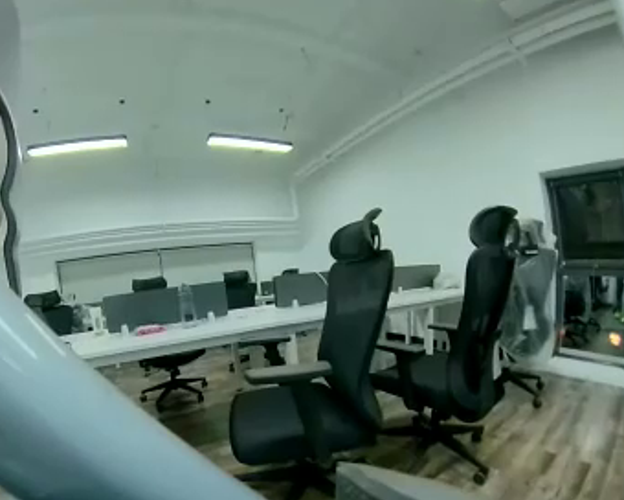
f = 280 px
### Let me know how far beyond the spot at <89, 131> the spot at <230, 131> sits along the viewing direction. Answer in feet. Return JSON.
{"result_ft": 3.7}

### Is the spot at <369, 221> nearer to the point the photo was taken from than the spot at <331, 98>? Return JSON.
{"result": true}

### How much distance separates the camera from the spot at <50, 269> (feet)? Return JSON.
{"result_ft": 11.0}

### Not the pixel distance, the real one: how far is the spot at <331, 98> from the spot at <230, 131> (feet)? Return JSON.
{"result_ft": 5.2}

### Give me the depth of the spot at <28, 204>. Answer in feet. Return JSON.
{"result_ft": 10.4}

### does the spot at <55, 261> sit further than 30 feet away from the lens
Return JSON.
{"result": false}

